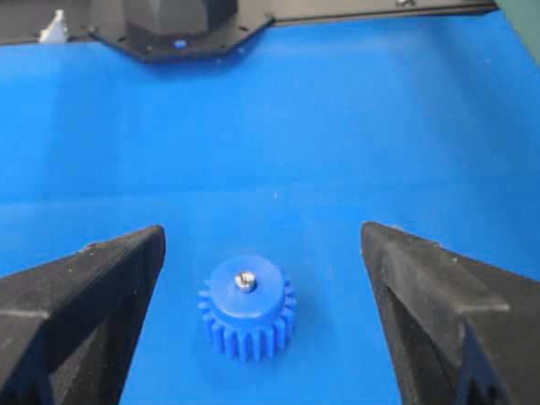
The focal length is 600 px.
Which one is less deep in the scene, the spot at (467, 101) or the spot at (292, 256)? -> The spot at (292, 256).
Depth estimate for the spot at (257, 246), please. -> 456 millimetres.
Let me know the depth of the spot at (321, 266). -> 442 millimetres.
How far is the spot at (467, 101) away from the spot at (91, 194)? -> 359 millimetres.
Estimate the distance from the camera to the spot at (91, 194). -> 495 millimetres.
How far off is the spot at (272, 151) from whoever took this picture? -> 530 millimetres.
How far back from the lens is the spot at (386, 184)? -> 500 millimetres.
